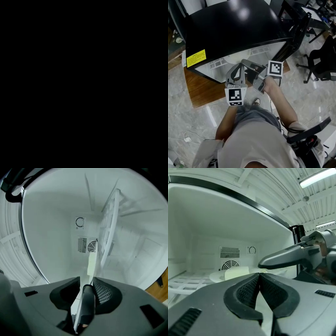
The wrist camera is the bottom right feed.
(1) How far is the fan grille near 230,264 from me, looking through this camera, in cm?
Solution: Estimated at 36.1 cm.
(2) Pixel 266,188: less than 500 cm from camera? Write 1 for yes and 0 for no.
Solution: 1
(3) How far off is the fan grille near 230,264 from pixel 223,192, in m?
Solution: About 0.337 m.
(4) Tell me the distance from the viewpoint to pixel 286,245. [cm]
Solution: The camera is 33.7 cm from pixel 286,245.
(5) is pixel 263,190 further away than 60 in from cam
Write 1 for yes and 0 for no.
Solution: 1
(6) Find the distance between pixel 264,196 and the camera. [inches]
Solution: 97.8 in.
